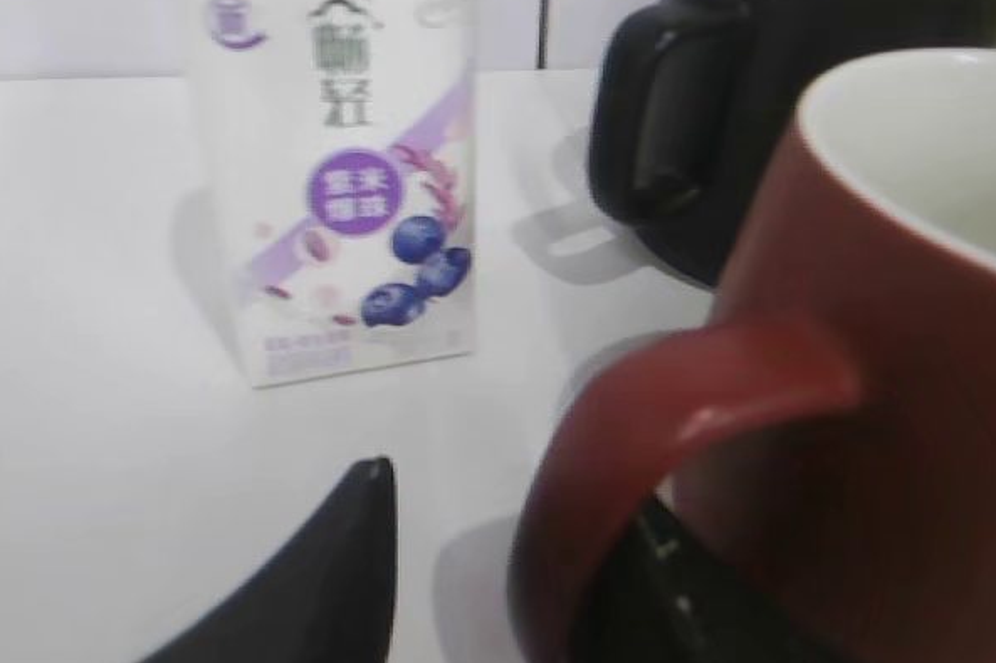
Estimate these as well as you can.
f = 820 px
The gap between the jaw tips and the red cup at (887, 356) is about 59 mm.
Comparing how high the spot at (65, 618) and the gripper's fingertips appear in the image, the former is lower.
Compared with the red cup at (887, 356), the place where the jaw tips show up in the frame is lower.
